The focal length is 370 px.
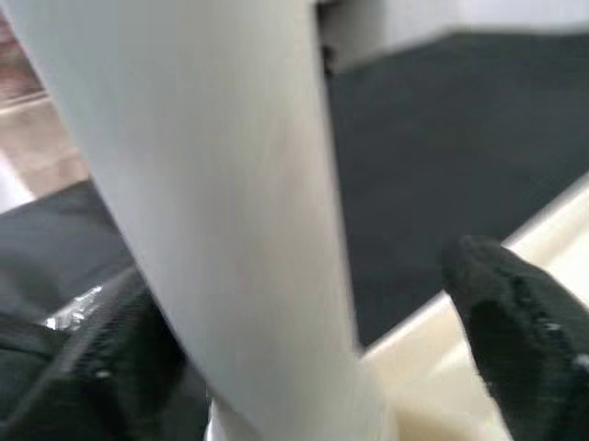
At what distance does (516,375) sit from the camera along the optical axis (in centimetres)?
6.6

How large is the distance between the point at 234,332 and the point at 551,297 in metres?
0.054

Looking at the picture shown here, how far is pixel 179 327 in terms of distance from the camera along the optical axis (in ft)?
0.211

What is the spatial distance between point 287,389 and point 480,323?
0.041m

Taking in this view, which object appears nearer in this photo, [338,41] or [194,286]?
[194,286]

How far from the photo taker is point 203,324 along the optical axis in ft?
0.201

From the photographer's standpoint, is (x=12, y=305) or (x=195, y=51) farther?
(x=12, y=305)

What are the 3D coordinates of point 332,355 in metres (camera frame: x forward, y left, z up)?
(0.072, -0.007, -0.027)

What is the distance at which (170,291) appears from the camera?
6.0 centimetres

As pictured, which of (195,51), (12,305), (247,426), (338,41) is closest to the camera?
(195,51)

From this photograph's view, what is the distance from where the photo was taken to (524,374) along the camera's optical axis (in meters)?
0.064

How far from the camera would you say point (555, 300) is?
0.207 feet

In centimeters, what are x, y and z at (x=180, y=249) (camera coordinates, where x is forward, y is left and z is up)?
(5.6, 1.7, -0.5)

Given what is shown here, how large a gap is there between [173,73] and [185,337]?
43 millimetres

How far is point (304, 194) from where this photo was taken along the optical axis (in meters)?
0.059

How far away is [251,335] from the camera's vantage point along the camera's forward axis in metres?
0.061

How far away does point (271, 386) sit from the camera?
0.216 feet

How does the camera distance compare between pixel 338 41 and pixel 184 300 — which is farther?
pixel 338 41

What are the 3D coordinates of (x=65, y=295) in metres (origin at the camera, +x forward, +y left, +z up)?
(0.251, 0.156, -0.053)

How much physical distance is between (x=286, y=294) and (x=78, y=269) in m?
0.266

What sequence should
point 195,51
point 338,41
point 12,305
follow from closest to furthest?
point 195,51, point 12,305, point 338,41

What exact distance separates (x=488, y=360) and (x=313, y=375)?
35 mm
